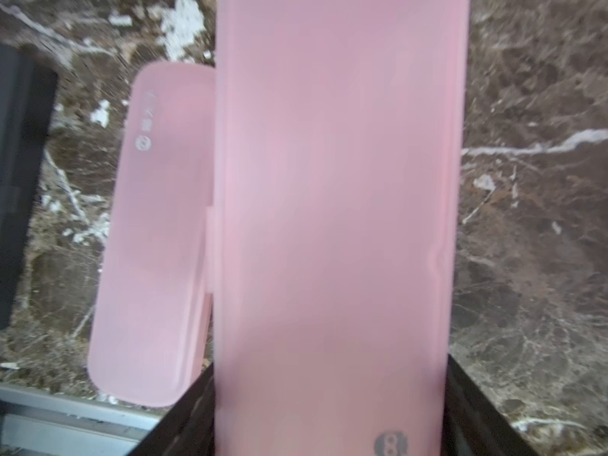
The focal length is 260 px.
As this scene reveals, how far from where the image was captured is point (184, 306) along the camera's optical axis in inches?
6.90

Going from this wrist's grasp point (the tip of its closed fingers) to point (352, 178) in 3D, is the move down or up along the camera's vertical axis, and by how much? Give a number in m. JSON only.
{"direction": "up", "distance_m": 0.064}

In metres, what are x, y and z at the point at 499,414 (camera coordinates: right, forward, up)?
(0.054, 0.066, -0.048)

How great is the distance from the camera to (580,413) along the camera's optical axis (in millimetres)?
153

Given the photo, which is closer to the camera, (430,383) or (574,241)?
(430,383)

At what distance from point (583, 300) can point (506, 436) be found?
0.162 m

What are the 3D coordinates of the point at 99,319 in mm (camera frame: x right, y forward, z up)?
(-139, 184, -58)

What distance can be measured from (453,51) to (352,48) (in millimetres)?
29

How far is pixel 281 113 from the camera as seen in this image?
73 mm

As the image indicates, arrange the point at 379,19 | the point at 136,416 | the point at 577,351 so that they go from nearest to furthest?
the point at 379,19 < the point at 577,351 < the point at 136,416

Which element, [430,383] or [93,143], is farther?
[93,143]

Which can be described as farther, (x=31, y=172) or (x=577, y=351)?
(x=31, y=172)

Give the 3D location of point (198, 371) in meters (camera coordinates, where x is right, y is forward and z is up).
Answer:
(-0.072, 0.182, -0.093)

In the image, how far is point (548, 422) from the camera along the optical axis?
15.6 cm

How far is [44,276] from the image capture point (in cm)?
21.2

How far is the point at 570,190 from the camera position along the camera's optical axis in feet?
0.516

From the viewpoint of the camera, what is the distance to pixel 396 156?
0.072m

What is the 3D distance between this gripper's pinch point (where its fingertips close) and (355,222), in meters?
0.057

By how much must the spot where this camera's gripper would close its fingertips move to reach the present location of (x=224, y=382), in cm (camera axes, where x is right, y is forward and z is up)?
(-3.4, -1.9, 1.0)

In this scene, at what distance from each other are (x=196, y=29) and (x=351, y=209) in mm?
207

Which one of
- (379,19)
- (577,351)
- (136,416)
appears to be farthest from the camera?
(136,416)

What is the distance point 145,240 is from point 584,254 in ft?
0.955

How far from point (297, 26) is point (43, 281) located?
261 millimetres

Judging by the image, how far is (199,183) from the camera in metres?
0.175

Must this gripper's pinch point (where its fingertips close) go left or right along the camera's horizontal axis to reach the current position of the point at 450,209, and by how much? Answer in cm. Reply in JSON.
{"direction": "right", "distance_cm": 3.2}

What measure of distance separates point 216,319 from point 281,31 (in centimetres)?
7.9

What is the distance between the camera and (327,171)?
0.238ft
